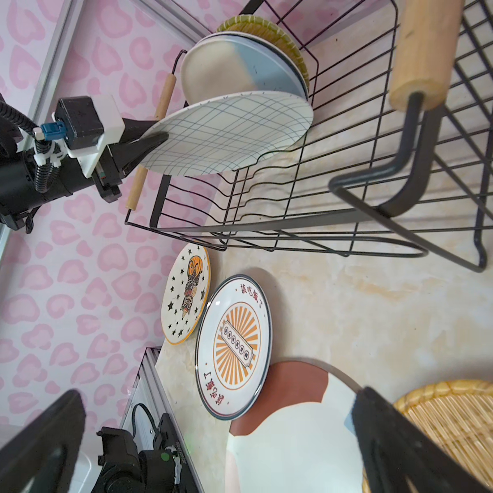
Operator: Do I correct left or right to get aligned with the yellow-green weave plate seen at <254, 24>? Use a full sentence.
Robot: To center on the yellow-green weave plate seen at <254, 24>, the arm must translate right.
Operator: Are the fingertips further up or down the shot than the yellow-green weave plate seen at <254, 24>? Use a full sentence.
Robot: The fingertips are further down in the shot.
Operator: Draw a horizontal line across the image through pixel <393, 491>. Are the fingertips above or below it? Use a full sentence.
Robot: In the image, the fingertips are above pixel <393, 491>.
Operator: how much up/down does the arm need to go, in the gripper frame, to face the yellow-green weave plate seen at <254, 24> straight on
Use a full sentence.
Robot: In the wrist view, the vertical jog that puts the tool tip in line with the yellow-green weave plate seen at <254, 24> is 17.1 centimeters up.
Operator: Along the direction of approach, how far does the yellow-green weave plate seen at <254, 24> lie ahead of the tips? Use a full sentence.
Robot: Projected onto the approach axis, the distance from the fingertips to the yellow-green weave plate seen at <254, 24> comes to 38.9 centimeters.
